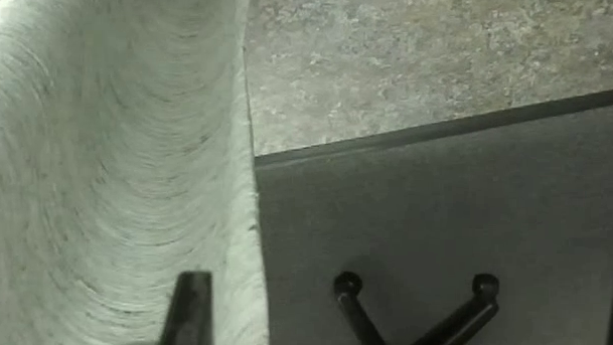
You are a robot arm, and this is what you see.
Query: Tell which is farther away: the point at (182, 315) or the point at (426, 132).
Result: The point at (426, 132).
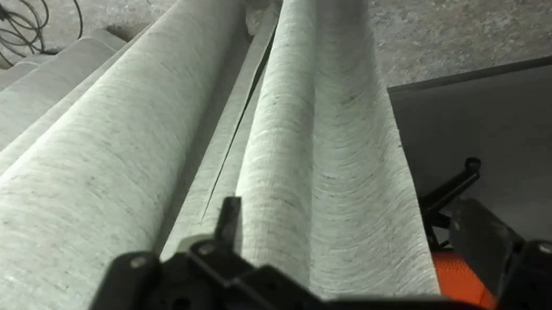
Query: Tell which is farther away: the point at (527, 121) or the point at (477, 248).
Result: The point at (527, 121).
